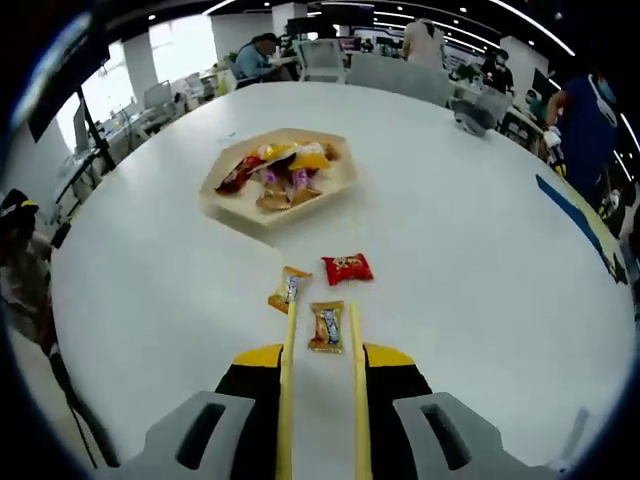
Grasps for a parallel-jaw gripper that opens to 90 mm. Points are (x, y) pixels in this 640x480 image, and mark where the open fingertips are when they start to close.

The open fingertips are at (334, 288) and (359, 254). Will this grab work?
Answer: No

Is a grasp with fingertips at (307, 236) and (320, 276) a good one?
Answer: No

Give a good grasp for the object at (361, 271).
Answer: [[341, 251], [355, 292]]

